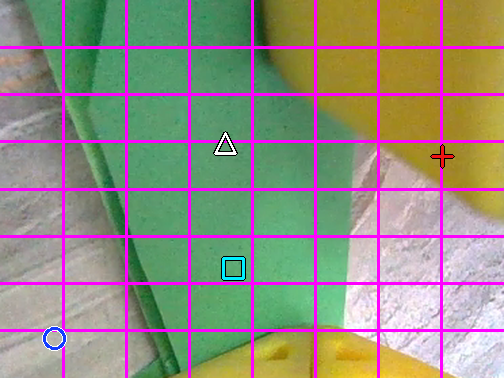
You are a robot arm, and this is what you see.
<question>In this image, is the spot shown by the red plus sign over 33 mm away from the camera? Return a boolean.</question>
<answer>True</answer>
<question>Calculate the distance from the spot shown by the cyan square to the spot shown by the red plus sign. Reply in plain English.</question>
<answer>Around 37 mm, point to point.</answer>
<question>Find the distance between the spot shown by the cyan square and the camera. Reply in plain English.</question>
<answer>I'd estimate 81 mm.</answer>
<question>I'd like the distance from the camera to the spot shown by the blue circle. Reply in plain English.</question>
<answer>Its depth is about 67 mm.</answer>
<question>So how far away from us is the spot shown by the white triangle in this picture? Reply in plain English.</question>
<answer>I'd say 75 mm.</answer>
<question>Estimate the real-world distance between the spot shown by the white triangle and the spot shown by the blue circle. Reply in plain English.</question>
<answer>Estimated: 32 mm.</answer>
